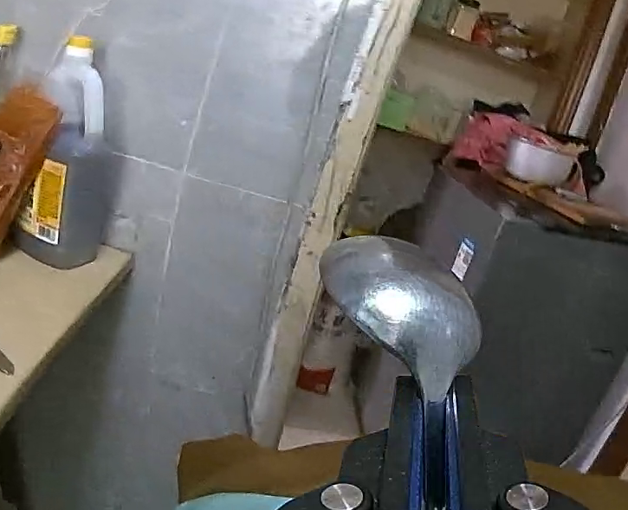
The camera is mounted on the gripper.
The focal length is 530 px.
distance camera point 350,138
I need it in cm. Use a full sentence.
From the lens, point 350,138 is about 62.8 cm away.
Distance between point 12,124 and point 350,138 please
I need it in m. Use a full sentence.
The distance of point 12,124 from point 350,138 is about 0.400 m.
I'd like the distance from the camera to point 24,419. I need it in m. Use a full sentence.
From the viewpoint of this photo, point 24,419 is 0.761 m away.
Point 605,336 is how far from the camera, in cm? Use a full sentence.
Relative to the camera, point 605,336 sits at a depth of 112.4 cm.
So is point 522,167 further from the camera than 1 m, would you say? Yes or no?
yes
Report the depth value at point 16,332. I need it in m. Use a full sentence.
From the lens, point 16,332 is about 0.442 m away.
